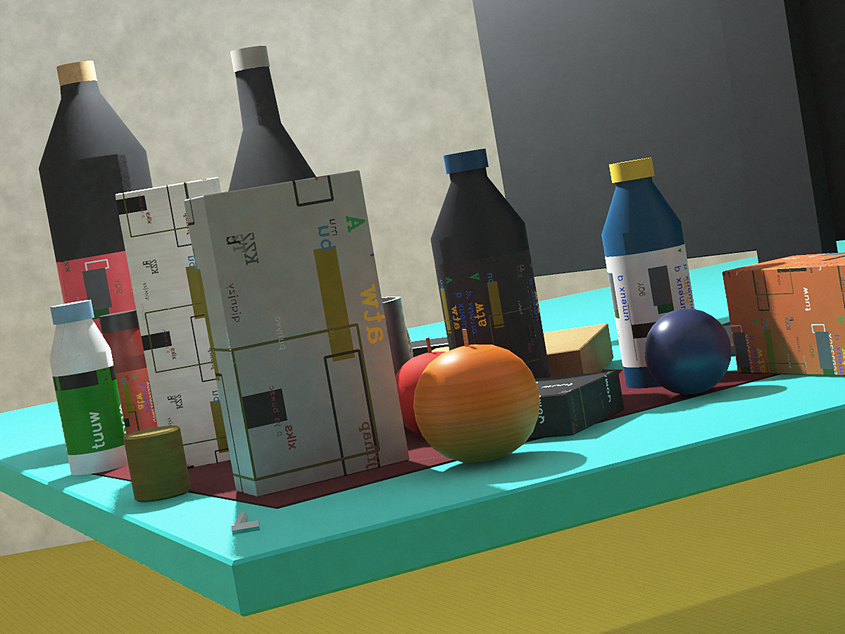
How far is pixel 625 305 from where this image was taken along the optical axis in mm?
1196

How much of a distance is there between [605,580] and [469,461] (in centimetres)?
222.8

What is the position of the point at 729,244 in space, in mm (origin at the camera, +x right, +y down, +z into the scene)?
(246, -58, 1372)

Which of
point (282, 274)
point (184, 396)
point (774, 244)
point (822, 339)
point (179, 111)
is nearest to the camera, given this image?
point (282, 274)

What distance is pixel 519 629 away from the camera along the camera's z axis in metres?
2.926

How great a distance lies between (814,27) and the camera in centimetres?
129.5

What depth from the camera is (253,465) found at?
1014mm

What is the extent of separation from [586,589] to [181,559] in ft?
7.387

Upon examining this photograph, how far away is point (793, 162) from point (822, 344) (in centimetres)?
23.0

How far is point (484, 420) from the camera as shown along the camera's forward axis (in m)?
0.971

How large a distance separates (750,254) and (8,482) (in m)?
3.366

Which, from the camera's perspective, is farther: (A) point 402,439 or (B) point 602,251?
(B) point 602,251

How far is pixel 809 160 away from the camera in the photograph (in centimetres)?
128.9

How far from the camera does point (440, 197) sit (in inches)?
176.72

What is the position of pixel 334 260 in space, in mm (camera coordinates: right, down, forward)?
(-53, -34, 1036)

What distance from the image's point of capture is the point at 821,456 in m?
0.990

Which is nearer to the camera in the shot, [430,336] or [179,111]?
[430,336]
